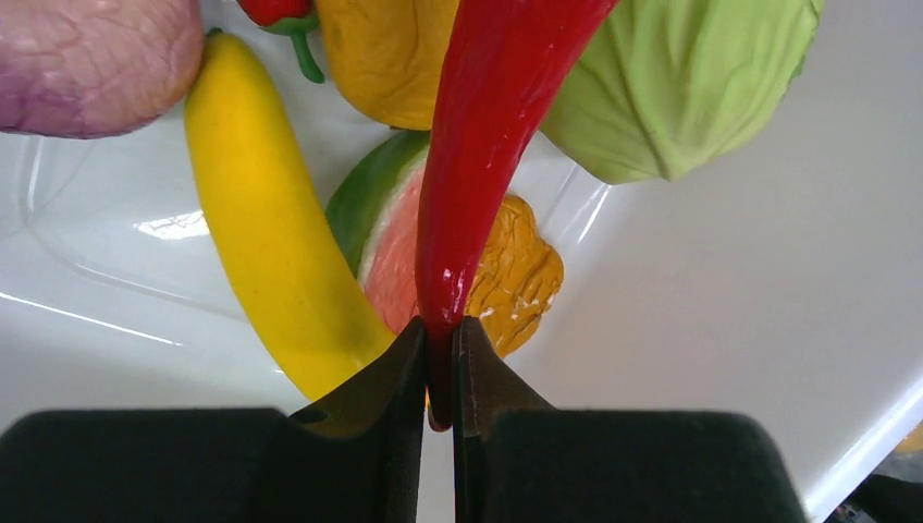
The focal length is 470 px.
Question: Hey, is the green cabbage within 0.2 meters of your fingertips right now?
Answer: yes

